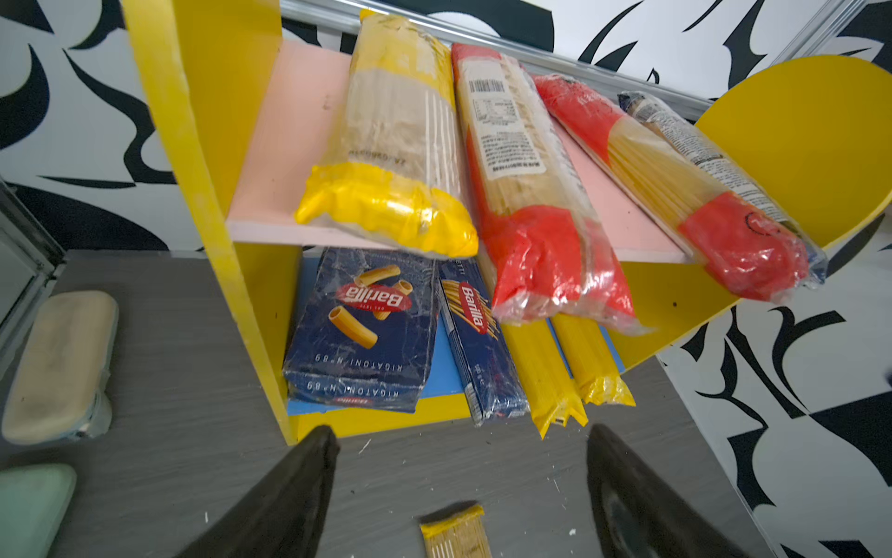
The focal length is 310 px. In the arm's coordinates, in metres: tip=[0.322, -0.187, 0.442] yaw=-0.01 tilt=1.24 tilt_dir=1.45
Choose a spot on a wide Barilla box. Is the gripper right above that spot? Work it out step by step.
Wide Barilla box: pixel (367, 328)
Where the gripper would land: (356, 552)
Error right in the picture ≈ -0.036 m, after correcting for the viewing angle (in raw pixels, the point is right of the landing spot)
Error up in the picture ≈ 0.166 m
Picture right, in the arm's axes = (cos(yaw), sin(yaw)) = (cos(-0.01), sin(-0.01)) = (1.000, -0.010)
Picture up, in the arm's axes = (-sin(yaw), cos(yaw)) = (0.010, 1.000)
Move = error right × picture right + error up × picture up = -0.036 × (1.000, -0.010) + 0.166 × (0.010, 1.000) = (-0.034, 0.166) m
Target = tip + move = (0.322, -0.187) + (-0.034, 0.166) = (0.288, -0.021) m
Distance to move = √((-0.034)² + 0.166²) = 0.169 m
Lined up (within 0.02 m)? 0.169 ≥ 0.02, so no
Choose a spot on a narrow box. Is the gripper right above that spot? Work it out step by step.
Narrow box: pixel (477, 338)
Where the gripper would land: (356, 552)
Error right in the picture ≈ 0.102 m
Error up in the picture ≈ 0.188 m
Picture right, in the arm's axes = (cos(yaw), sin(yaw)) = (cos(-0.01), sin(-0.01)) = (1.000, -0.010)
Picture up, in the arm's axes = (-sin(yaw), cos(yaw)) = (0.010, 1.000)
Move = error right × picture right + error up × picture up = 0.102 × (1.000, -0.010) + 0.188 × (0.010, 1.000) = (0.104, 0.187) m
Target = tip + move = (0.322, -0.187) + (0.104, 0.187) = (0.426, 0.000) m
Distance to move = √(0.104² + 0.187²) = 0.214 m
Lined up (within 0.02 m)? 0.214 ≥ 0.02, so no
